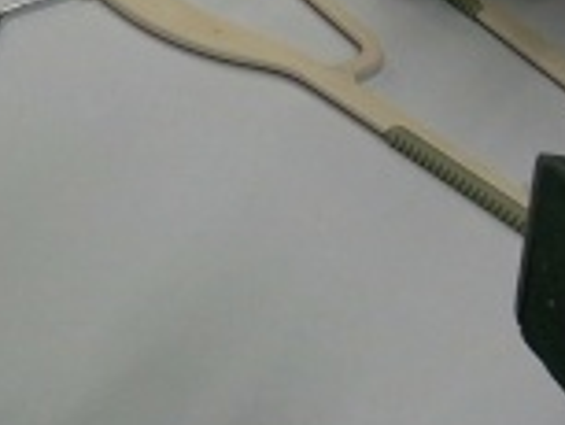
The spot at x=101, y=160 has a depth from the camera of 218 mm.
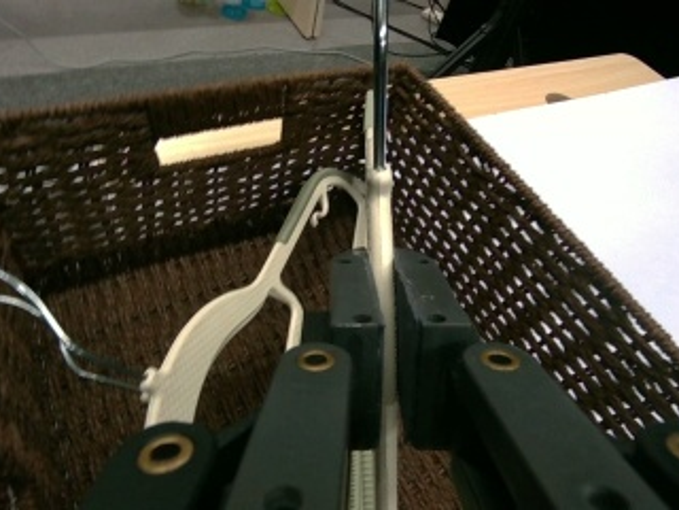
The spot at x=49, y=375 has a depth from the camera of 251 mm.
